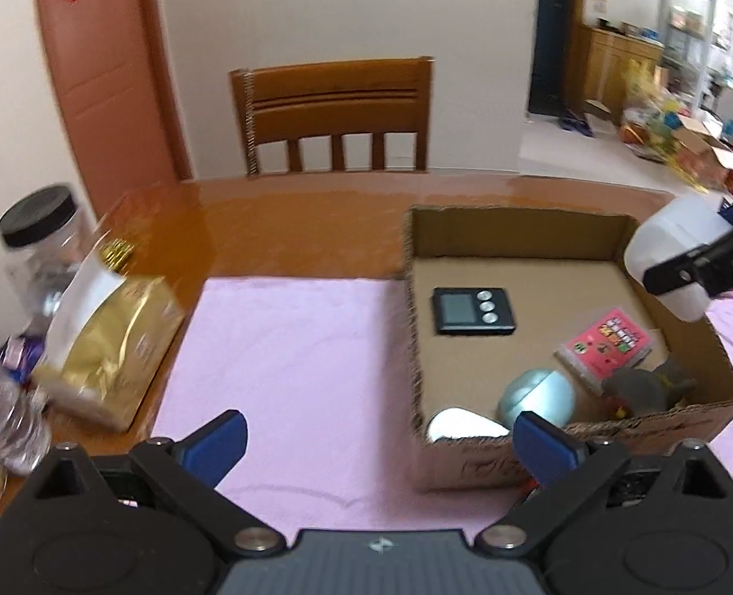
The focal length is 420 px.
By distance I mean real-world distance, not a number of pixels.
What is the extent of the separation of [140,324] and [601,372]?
0.378 m

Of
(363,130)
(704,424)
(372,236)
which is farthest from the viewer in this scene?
(363,130)

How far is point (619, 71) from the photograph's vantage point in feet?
9.029

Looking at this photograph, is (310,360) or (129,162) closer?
(310,360)

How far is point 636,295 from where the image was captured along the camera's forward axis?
37.2 cm

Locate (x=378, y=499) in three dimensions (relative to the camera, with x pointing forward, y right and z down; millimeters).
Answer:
(256, 7, 133)

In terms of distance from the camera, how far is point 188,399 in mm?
320

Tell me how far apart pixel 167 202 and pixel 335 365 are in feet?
1.354

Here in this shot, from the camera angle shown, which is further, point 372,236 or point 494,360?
point 372,236

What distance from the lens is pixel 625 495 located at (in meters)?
0.077

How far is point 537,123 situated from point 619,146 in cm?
68.3

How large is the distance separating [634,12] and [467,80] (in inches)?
101.60

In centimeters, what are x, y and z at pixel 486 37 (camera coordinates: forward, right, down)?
(162.3, 54.1, -121.3)

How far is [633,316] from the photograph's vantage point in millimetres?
351

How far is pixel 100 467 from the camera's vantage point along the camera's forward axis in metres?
0.079

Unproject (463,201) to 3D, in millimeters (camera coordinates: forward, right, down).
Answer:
(534, 127, -128)

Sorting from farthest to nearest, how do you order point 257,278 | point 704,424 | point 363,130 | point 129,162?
point 129,162, point 363,130, point 257,278, point 704,424

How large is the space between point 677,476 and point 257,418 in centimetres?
28.9

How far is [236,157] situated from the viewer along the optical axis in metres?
2.098

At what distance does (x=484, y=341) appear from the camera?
0.332 m

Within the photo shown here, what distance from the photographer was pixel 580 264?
0.412 m

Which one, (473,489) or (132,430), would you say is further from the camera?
(132,430)

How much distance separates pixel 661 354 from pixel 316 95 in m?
0.707
